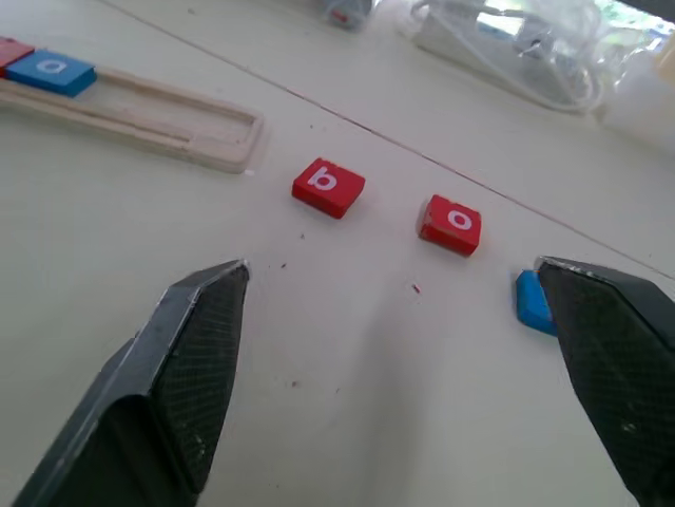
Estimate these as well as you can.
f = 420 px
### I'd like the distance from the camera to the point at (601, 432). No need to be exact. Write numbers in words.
Eight centimetres

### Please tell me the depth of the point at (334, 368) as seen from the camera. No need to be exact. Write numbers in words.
Fourteen centimetres

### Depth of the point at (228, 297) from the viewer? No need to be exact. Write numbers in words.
Nine centimetres

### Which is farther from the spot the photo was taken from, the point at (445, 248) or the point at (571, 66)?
The point at (571, 66)

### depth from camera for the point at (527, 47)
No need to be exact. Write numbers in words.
Thirty-nine centimetres

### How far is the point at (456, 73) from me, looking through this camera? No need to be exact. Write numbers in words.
Forty-two centimetres

